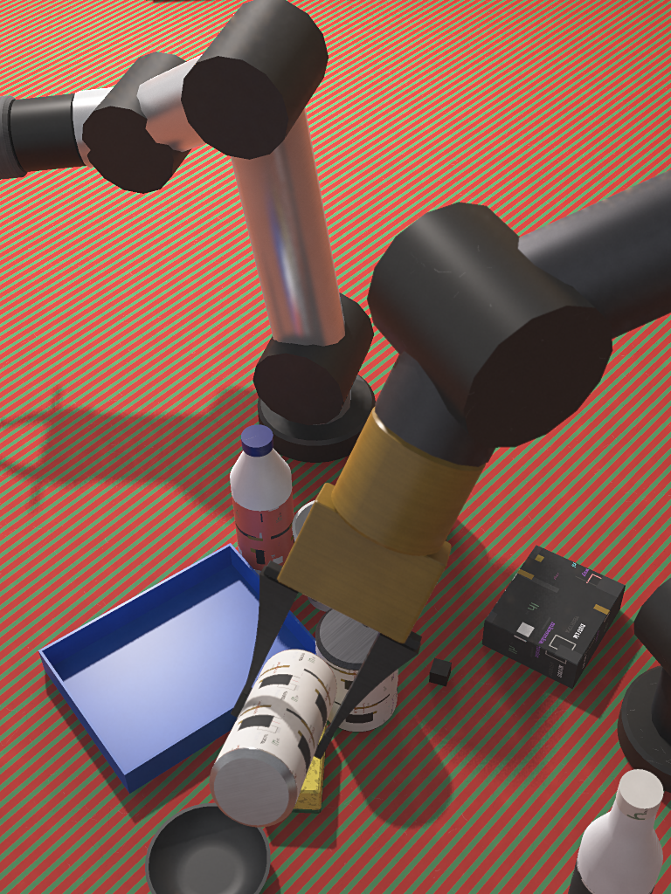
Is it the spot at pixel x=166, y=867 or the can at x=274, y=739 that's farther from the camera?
The spot at pixel x=166, y=867.
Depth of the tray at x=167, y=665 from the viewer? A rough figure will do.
~48 inches.
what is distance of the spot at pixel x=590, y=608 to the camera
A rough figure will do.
~48 inches.
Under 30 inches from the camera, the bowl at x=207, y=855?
No.
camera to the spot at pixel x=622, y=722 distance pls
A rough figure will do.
~45 inches.
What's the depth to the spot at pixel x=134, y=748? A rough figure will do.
~46 inches.
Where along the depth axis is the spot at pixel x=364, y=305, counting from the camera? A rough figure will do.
~63 inches.
